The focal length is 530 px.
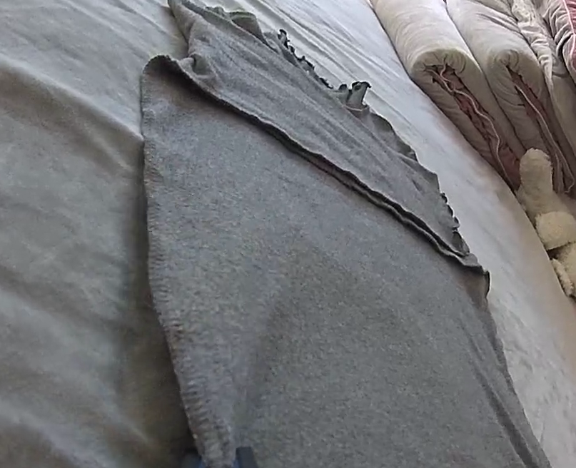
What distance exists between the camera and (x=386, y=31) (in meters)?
1.220

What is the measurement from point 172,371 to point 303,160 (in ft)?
0.756

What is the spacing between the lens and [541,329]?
2.123 ft

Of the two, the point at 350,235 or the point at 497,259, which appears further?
the point at 497,259

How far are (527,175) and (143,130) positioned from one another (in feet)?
3.136

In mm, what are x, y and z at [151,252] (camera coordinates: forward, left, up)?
(215, 56, -7)

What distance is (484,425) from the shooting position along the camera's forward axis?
1.132 ft

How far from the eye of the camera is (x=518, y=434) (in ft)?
1.230

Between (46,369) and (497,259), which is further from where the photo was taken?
(497,259)

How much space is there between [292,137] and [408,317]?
15.0 centimetres

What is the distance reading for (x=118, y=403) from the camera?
0.164 m

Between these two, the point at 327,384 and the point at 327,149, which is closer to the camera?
the point at 327,384

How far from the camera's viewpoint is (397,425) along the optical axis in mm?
263

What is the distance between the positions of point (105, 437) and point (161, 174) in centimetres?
13.8

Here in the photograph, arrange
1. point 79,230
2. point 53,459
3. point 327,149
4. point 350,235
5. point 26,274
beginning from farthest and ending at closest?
point 327,149 → point 350,235 → point 79,230 → point 26,274 → point 53,459

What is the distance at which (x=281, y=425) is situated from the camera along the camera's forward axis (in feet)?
0.662

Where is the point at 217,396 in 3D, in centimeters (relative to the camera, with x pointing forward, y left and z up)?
(18.4, 2.5, -5.8)

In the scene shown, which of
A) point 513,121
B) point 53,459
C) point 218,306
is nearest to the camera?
point 53,459

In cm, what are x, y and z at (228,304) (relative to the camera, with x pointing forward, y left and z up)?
(22.7, 2.5, -3.0)

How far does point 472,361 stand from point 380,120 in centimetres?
30.5

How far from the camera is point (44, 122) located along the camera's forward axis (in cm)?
21.9

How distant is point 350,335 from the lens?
28.6 cm

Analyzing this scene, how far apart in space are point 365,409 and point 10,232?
7.14 inches
